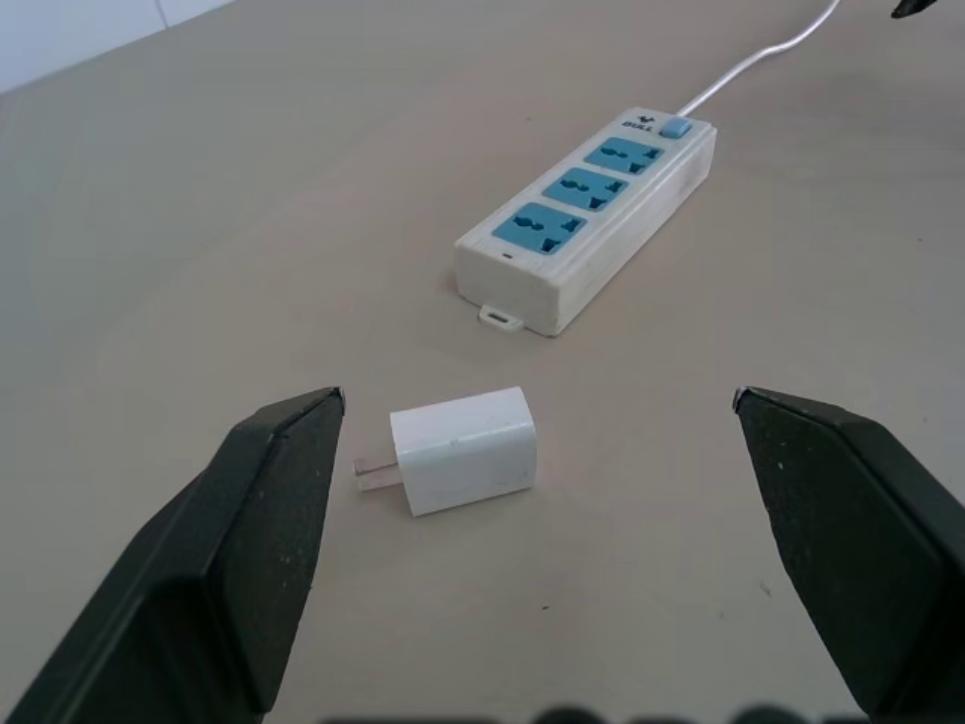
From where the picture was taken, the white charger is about 7.4 in away.
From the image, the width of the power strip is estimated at 2.5 in.
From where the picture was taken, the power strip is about 10.8 in away.
